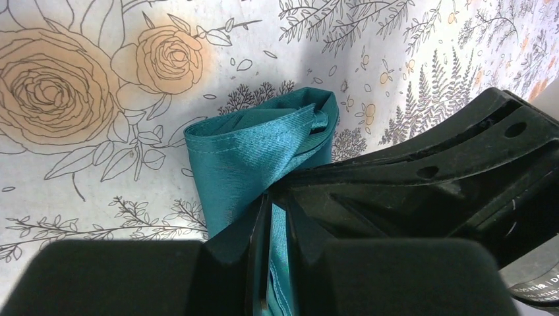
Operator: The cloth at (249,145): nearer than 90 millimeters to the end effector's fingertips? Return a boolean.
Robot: True
